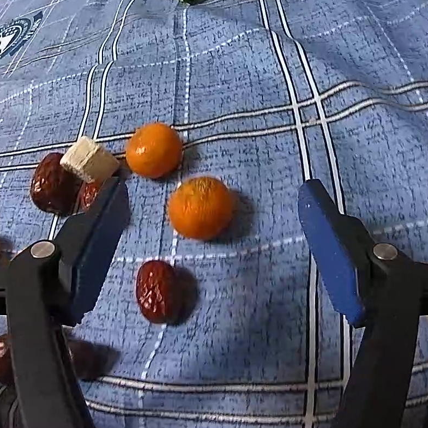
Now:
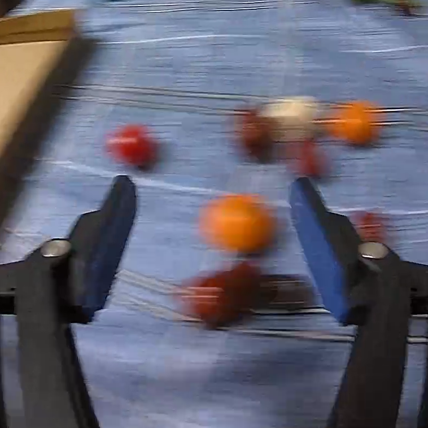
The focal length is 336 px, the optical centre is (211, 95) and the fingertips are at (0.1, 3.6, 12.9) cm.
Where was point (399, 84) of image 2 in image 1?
[219, 87]
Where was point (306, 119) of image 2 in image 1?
[101, 158]
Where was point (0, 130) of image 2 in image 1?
out of view
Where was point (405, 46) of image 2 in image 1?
[233, 37]
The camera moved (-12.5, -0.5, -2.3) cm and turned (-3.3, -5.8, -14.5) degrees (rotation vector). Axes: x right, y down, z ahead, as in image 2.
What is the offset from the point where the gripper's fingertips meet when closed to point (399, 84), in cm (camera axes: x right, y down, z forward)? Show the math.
In image 1: (219, 87)
Lens distortion: too large to triangulate
Depth ≈ 25.4 cm
Right of the camera ≈ 16.0 cm
Down from the camera ≈ -1.0 cm
Offset = (right, down, depth) − fingertips = (16.0, -1.0, 25.4) − (0.1, 3.6, 12.9) = (15.9, -4.6, 12.5) cm
Between the fingers? no
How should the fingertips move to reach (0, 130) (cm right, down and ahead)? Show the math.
In image 1: out of view, so can't triangulate
Depth ≈ 28.5 cm
Right of the camera ≈ -21.0 cm
Down from the camera ≈ 3.4 cm
Offset = (right, down, depth) − fingertips = (-21.0, 3.4, 28.5) − (0.1, 3.6, 12.9) = (-21.1, -0.2, 15.6) cm
Between the fingers? no
